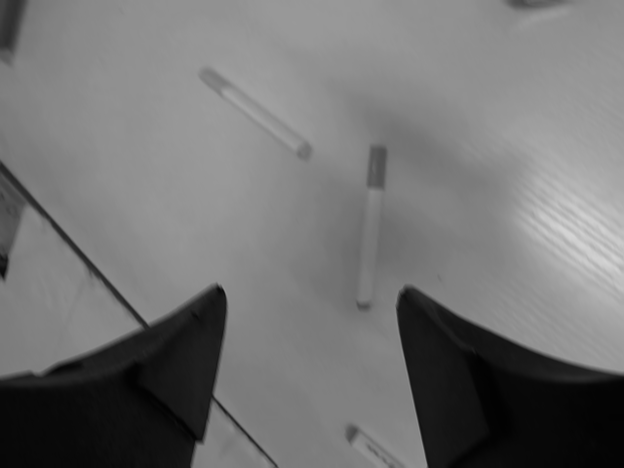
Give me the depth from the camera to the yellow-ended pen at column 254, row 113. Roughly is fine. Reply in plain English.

I'd estimate 31 centimetres.

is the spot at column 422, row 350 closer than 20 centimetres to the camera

Yes.

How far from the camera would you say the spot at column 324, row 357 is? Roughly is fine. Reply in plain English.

Depth: 32 centimetres.

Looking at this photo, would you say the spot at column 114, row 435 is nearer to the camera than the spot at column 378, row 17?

Yes.

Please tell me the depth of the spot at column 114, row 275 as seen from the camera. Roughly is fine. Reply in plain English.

Looks like 41 centimetres.

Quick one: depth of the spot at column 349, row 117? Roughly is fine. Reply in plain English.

Somewhere near 28 centimetres.

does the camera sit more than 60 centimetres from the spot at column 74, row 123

No.

